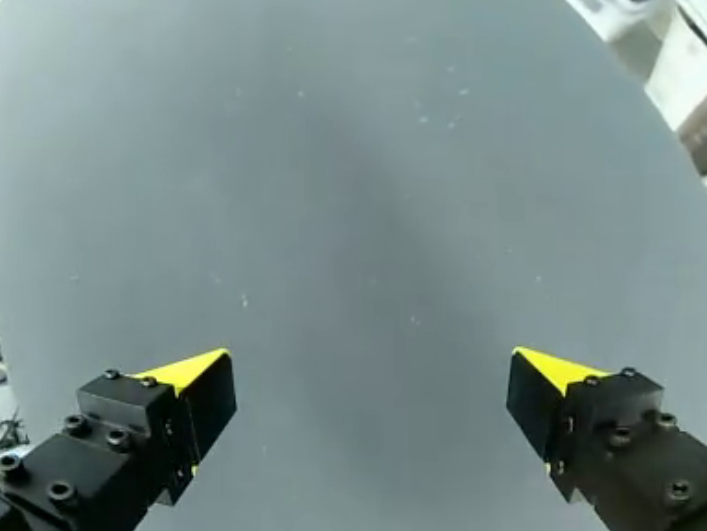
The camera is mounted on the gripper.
Camera-to-pixel (x=223, y=448) range? Measure in inches. Tell me briefly.
Close to 9.8in.
Tell me how far into the scene pixel (x=105, y=318) sits, measured from the camera. Measure in inches. Answer in a sentence.
Its depth is about 10.5in.
How much distance separates the camera from pixel (x=181, y=273)? Measure in inches. Tell me briefly.
Maybe 10.7in.
How far off is pixel (x=266, y=474) from whoever took this picture? Measure in inches. Answer in a sentence.
Pixel (x=266, y=474) sits about 9.7in away.
